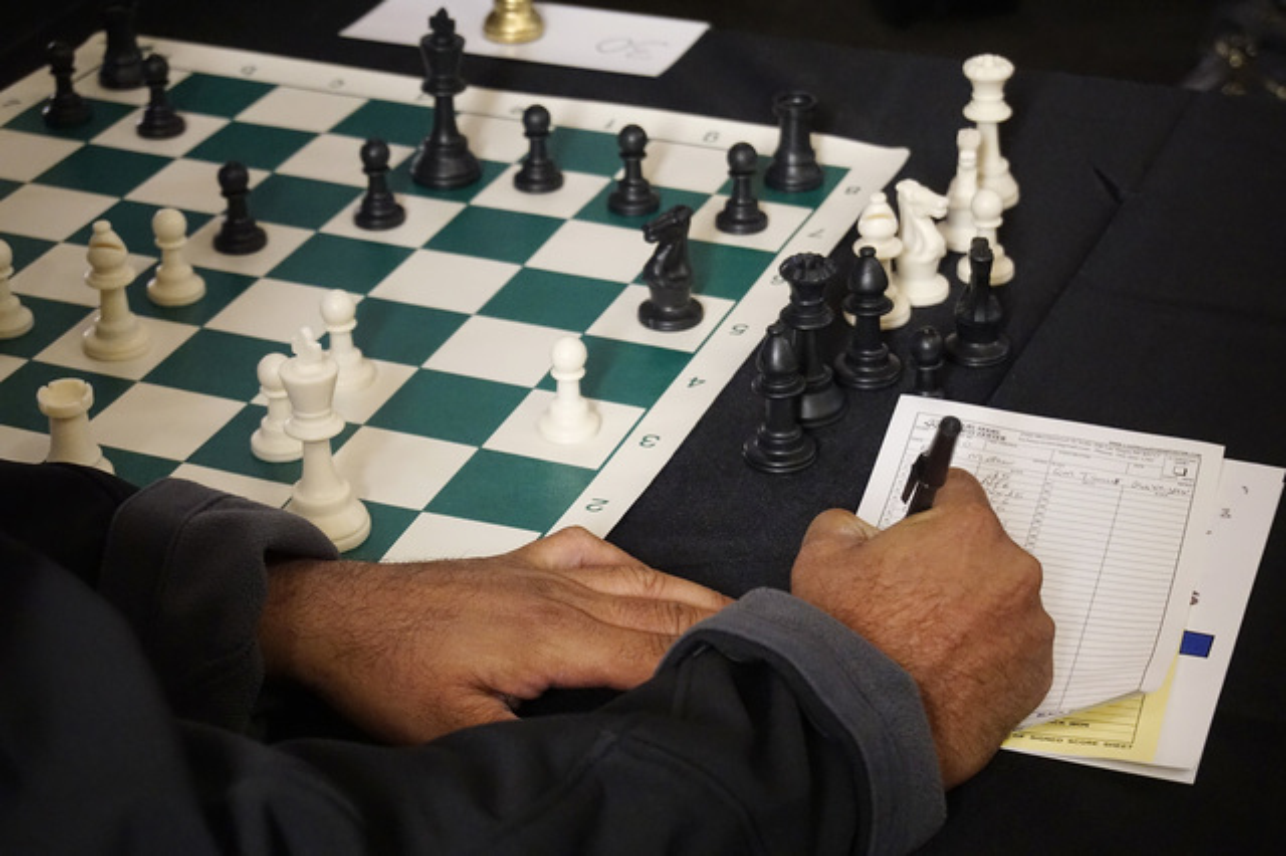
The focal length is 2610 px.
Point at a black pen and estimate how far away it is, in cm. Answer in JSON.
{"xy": [931, 467], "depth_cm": 104.4}
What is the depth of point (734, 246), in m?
1.379
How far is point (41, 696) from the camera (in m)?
0.848
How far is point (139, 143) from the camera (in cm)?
150.9
